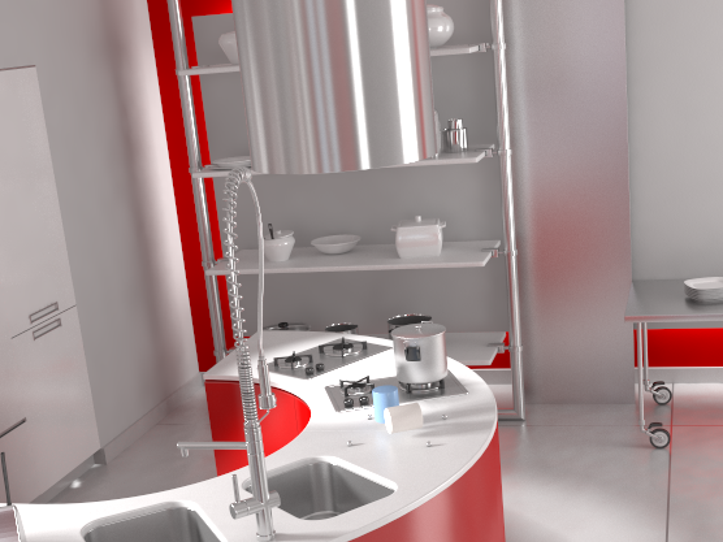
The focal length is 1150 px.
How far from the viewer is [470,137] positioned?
614 cm

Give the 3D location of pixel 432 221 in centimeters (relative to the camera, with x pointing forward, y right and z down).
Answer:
(596, 37, -25)

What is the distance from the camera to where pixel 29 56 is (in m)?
5.55

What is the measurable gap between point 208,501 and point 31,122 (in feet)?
9.68

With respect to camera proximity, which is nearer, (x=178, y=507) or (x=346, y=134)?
(x=178, y=507)

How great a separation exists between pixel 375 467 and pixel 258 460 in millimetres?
553

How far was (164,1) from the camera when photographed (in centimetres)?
673

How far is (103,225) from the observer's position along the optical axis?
20.2ft

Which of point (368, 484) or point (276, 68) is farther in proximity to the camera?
point (276, 68)

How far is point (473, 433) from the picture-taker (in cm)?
347

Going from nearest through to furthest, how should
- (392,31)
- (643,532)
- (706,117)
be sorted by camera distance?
(392,31)
(643,532)
(706,117)

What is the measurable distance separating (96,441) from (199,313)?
4.48 ft

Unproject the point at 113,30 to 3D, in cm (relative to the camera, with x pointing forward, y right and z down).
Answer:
(636, -133, -128)

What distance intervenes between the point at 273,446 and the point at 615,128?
2.64 meters

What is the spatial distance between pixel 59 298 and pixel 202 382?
1695 mm

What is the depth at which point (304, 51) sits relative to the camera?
3.66m

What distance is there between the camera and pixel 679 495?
16.2ft

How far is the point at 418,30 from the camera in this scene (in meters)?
3.80

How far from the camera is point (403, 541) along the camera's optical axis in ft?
9.82

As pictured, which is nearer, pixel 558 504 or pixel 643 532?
pixel 643 532

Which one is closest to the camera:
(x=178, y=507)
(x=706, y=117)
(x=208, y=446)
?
(x=208, y=446)

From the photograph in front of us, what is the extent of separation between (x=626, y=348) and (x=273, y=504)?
3.63 m

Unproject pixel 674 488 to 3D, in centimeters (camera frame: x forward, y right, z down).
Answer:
(503, 139, 96)
